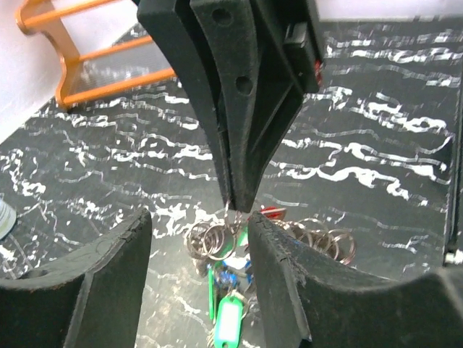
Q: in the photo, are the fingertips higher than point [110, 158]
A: No
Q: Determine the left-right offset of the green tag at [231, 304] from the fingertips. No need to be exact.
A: Right: 3 cm
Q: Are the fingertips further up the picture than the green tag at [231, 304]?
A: Yes
